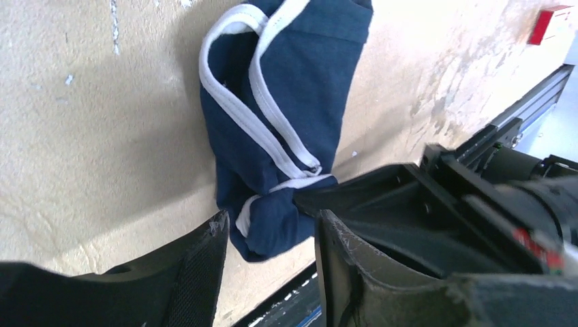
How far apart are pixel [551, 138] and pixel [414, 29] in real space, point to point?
60.1 cm
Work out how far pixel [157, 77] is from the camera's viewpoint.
12.4 cm
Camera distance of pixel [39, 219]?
12.0 cm
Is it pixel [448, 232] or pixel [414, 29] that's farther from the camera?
pixel [414, 29]
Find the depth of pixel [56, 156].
11.4 cm
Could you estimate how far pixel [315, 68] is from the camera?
15.5 cm
